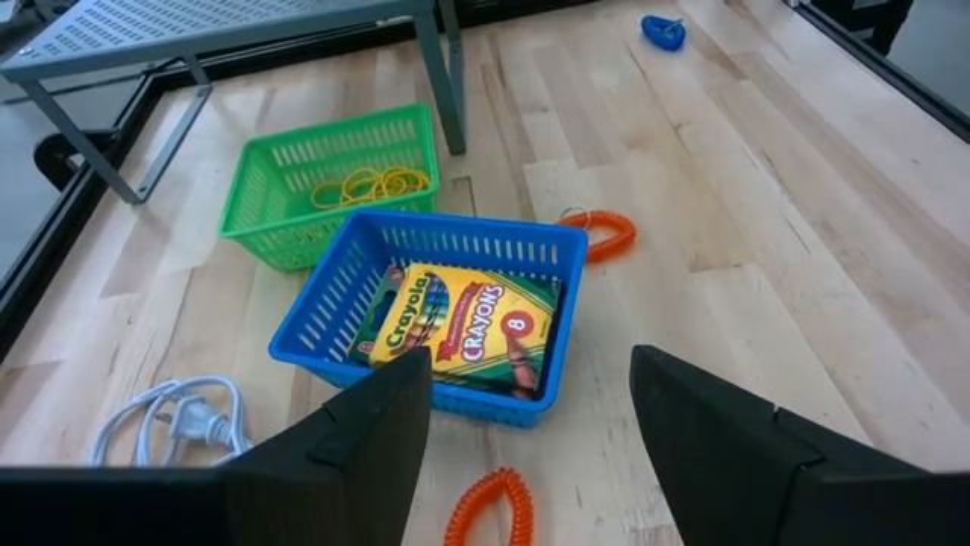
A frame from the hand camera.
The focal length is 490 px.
How far is the blue basket at x=440, y=310 laterally from where the fingertips are (m)?
0.039 left
What forward distance along the gripper's axis separates the fingertips from the green basket at x=335, y=181 (m)? Number only.
0.322
right of the claw: the green basket at x=335, y=181?
no
camera to the blue basket at x=440, y=310 distance pls
Measure in m. Number only.
0.284
